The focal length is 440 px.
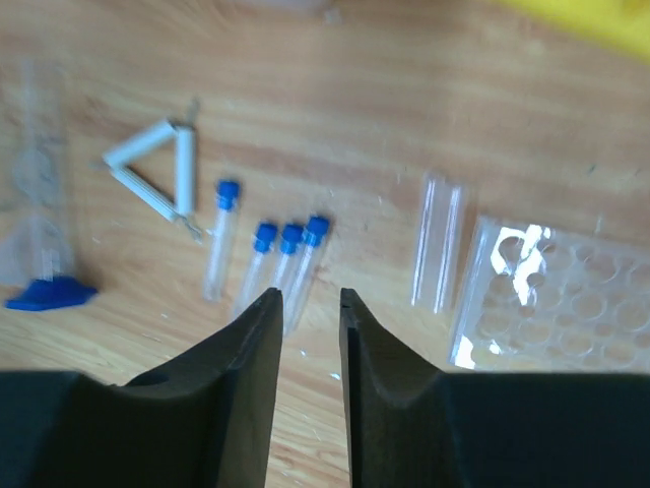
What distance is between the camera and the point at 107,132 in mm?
303

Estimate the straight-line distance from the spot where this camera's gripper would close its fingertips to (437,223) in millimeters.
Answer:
123

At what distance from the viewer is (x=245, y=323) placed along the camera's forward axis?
0.353ft

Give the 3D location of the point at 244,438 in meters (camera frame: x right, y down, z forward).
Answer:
(-0.015, 0.036, 0.081)

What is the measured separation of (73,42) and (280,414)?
0.962 ft

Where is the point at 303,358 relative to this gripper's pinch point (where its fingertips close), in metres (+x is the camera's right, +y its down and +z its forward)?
(-0.010, 0.058, 0.143)

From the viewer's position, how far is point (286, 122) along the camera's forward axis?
0.858 feet

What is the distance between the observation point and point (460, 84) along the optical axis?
22.8cm

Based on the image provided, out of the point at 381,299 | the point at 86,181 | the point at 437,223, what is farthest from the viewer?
the point at 86,181

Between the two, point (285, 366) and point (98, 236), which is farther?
point (98, 236)

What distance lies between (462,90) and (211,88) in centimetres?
15.0

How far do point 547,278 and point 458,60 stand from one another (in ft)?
0.410

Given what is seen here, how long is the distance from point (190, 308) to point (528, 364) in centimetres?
22.3

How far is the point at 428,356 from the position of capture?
0.265 m

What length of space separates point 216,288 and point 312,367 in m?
0.084

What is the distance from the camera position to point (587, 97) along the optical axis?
0.212 meters

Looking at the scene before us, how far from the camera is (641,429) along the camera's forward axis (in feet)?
0.101

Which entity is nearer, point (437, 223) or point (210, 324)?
point (437, 223)

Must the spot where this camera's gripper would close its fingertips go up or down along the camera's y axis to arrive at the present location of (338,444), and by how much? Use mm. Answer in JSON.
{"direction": "down", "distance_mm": 119}

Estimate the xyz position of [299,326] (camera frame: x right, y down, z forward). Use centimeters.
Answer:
(-1.7, 5.4, 28.8)

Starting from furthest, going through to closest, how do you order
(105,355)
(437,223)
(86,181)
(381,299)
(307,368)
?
1. (105,355)
2. (86,181)
3. (307,368)
4. (381,299)
5. (437,223)

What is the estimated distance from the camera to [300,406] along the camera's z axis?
30.1 centimetres

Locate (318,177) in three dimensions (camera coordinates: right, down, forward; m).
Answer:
(-0.004, -0.040, 0.263)

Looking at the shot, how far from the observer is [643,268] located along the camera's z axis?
219 mm

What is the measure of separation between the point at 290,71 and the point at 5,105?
0.759 feet

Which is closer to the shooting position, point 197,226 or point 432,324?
point 432,324

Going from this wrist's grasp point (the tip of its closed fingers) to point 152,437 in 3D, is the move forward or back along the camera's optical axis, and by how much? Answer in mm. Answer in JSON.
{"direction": "back", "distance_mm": 102}
